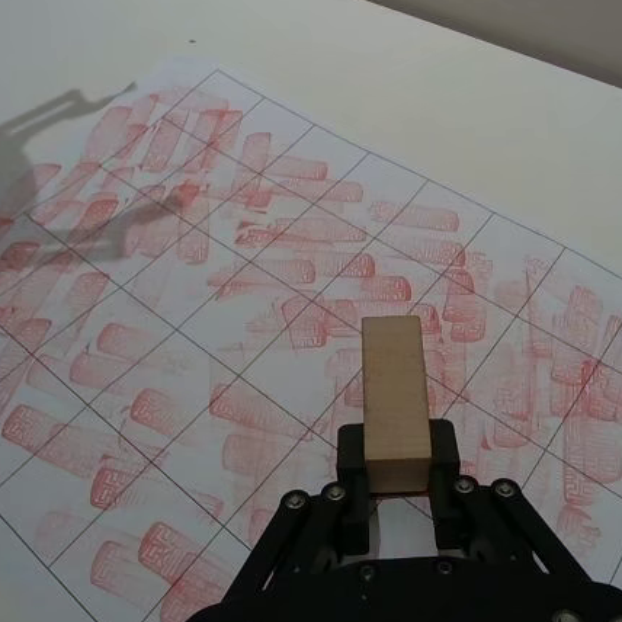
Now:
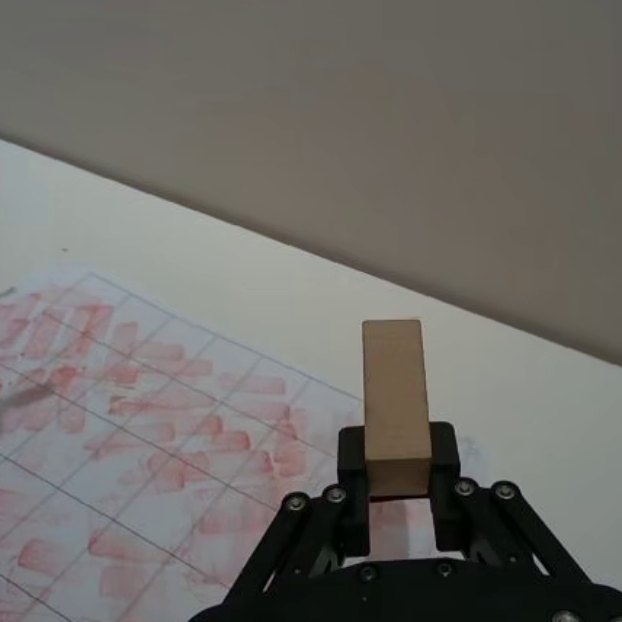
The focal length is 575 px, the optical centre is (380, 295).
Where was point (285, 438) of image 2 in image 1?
[458, 290]
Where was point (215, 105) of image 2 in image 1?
out of view
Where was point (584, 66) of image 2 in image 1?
out of view
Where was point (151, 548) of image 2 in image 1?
[284, 417]
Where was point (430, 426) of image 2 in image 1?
on the gripper
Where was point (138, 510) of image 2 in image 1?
[269, 367]
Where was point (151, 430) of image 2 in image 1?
[286, 268]
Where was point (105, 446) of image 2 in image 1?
[231, 283]
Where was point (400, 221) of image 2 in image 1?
out of view
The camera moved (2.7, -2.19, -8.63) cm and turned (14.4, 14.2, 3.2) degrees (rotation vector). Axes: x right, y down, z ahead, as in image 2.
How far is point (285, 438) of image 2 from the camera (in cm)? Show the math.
Match in image 1: (458, 290)
Lens distortion: small
Without the rotation = (458, 290) rotated by (-14.4, -14.2, -3.2) degrees = (318, 437)
Shift in x = 318 - 285 = 33 px
Pixels from centre = 318 - 380 = -62 px
Depth = (focal length · move right - pixels from centre · move ahead) / shift = (575 · 2.7 - (-62) · (-8.63)) / 33 = (1552.5 - 535.06) / 33 = 1017.44 / 33 = 30.8 cm
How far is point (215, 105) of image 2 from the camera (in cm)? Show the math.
Match in image 1: out of view, so can't triangulate
Estimated depth ≈ 38.9 cm
